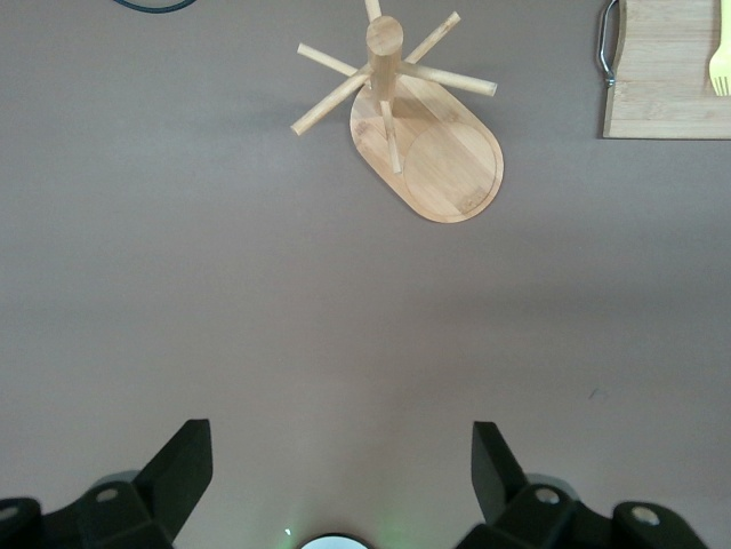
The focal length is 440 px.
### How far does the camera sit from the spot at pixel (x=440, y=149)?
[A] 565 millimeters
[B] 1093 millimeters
A

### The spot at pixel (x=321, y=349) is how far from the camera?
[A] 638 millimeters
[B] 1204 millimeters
A

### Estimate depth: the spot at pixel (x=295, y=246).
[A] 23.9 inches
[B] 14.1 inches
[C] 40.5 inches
A

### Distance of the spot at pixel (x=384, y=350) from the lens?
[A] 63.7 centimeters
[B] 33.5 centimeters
A

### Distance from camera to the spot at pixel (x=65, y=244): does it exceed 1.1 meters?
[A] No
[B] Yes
A

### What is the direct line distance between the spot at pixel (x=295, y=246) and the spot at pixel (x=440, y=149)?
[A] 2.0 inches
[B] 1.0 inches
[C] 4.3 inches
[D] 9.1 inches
D

